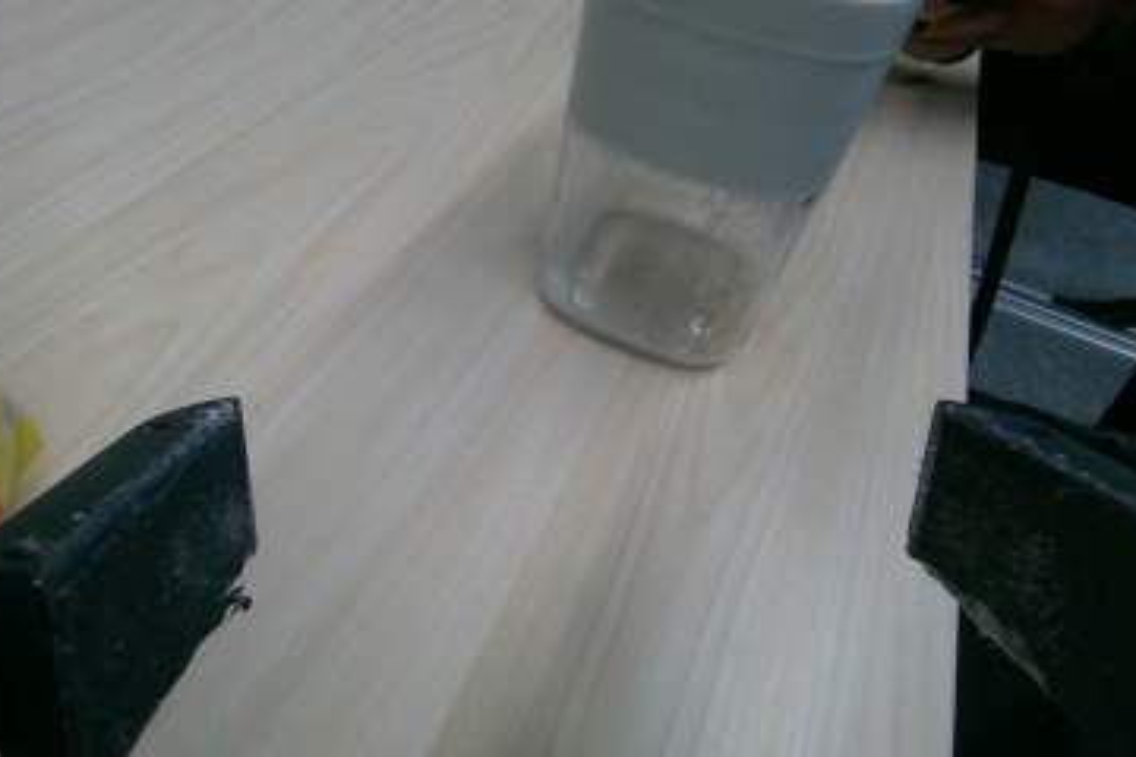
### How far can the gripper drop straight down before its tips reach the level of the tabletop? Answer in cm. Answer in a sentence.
The fingertips are 7 centimeters off the tabletop.

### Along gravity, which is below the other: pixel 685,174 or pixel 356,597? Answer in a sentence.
The one that's lower is pixel 356,597.

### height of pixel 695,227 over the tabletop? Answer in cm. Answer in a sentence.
Measured up from the tabletop, pixel 695,227 is at 5 centimeters.

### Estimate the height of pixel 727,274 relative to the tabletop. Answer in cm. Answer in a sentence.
Pixel 727,274 is 3 centimeters above the tabletop.

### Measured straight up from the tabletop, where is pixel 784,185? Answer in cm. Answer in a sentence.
Measured up from the tabletop, pixel 784,185 is at 7 centimeters.

